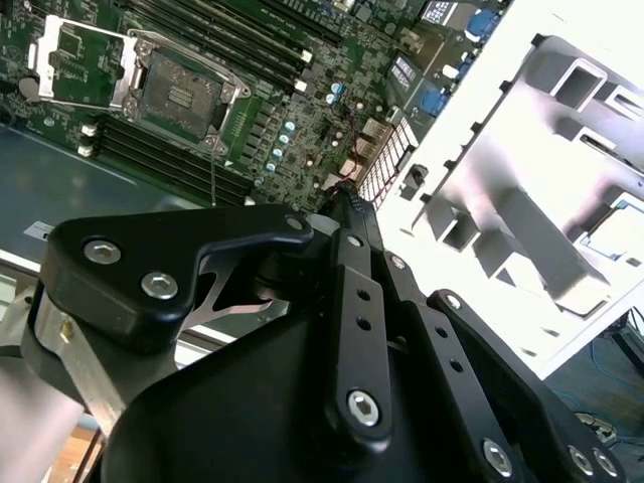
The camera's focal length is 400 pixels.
Input: Please report the distance between the lens and the surface at (301, 201). I need it in cm.
Output: 37.8
Input: Between the surface at (453, 305) and the surface at (225, 131), what's closest to the camera?
Output: surface at (453, 305)
Input: How far is the surface at (301, 201) to the surface at (453, 305), in cm?
Output: 27.3
Input: If I'm looking through this camera, how far away is the surface at (354, 302), in cm?
Output: 9.1
Input: Please report the distance between the lens and the surface at (514, 231). I need it in cm.
Output: 35.7
Input: Give me the depth of the surface at (569, 37). I need it in cm.
Output: 31.1
Input: What is the depth value of the surface at (538, 68), in cm?
Output: 31.8
